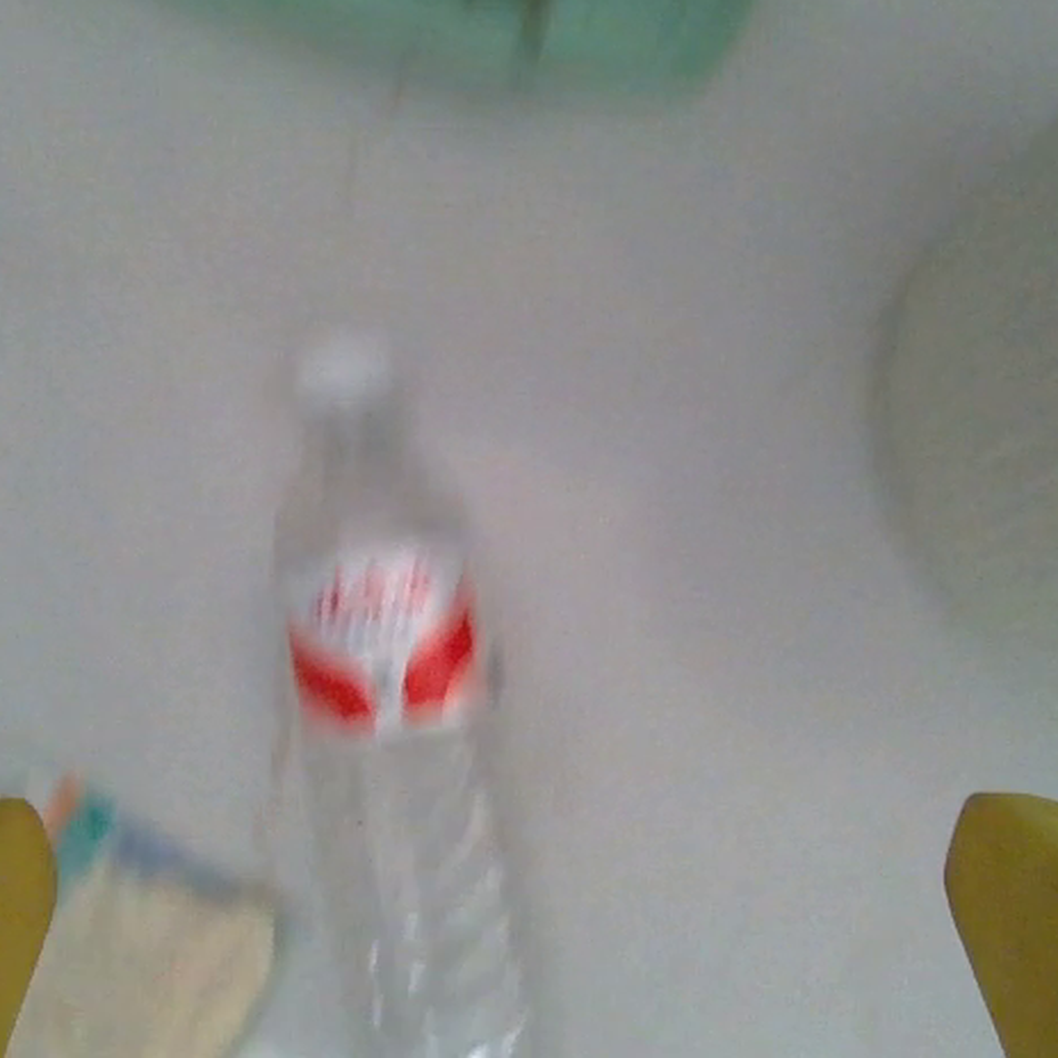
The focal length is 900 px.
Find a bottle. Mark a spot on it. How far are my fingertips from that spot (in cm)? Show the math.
Where the fingertips would meet: pixel (497, 843), depth ≈ 9.4 cm
Bottle: pixel (372, 555), depth ≈ 25.8 cm
Ahead = object depth - fingertip depth = 25.8 - 9.4 = 16.4 cm
Right of the fingertips ≈ -3.3 cm
Down from the fingertips ≈ -2.2 cm
Straight-line distance = sqrt(ahead^2 + right^2 + down^2) = sqrt(16.4^2 + (-3.3)^2 + (-2.2)^2) = 16.9 cm
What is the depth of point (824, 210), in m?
0.343
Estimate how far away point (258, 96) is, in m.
0.348
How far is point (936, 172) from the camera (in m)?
0.346
